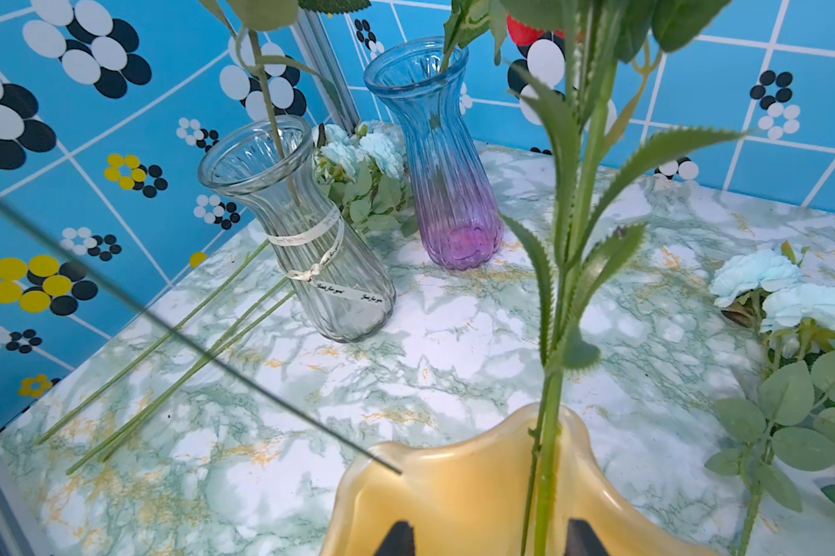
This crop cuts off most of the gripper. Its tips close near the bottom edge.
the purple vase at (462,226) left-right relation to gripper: left
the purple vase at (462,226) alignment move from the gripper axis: left 0.022 meters, down 0.042 meters
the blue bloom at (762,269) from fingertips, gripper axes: right 0.265 meters, down 0.052 meters, forward 0.302 meters
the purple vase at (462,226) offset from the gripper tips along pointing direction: 0.406 meters
